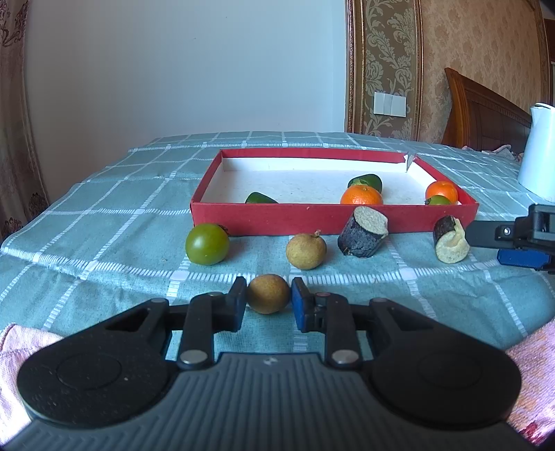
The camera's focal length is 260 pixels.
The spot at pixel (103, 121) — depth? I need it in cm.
74.0 cm
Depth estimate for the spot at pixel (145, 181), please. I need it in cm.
36.4 cm
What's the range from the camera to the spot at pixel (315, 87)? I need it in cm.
86.2 cm
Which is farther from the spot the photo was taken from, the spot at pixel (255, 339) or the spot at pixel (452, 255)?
the spot at pixel (452, 255)
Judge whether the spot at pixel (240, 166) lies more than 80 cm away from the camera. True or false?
false
